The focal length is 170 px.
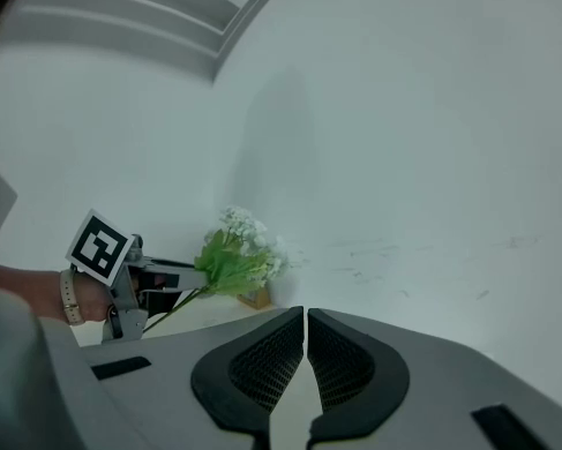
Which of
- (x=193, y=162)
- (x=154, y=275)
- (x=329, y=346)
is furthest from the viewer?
(x=193, y=162)

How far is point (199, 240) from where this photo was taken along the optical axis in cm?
60.3

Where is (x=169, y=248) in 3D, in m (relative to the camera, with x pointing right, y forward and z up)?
(-0.364, 0.528, -0.077)

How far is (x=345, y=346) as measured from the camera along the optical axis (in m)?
0.065

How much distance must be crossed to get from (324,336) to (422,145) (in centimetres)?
28.1

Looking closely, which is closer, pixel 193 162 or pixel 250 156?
pixel 250 156

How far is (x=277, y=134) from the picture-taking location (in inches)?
15.26

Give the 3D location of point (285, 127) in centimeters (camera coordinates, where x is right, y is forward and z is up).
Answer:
(0.6, 36.9, 22.4)

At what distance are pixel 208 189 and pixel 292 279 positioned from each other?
0.458 meters

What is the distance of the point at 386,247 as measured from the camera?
24.8cm

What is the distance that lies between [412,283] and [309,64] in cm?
49.4

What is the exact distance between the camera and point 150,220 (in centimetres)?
49.0

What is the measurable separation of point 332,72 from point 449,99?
23.0 cm

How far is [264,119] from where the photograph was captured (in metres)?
0.413

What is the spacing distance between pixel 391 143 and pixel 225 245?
0.310m

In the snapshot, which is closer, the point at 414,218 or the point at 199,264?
the point at 414,218

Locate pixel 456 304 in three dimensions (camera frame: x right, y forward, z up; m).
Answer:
(0.257, 0.171, -0.124)

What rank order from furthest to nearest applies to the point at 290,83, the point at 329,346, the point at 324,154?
the point at 290,83
the point at 324,154
the point at 329,346

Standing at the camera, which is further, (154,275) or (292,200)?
(292,200)

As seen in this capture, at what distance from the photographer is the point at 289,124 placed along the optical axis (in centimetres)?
36.1

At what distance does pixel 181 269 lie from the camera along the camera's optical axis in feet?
0.772

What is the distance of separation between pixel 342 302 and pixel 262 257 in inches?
7.14

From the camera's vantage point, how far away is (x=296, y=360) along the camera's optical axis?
0.088 metres
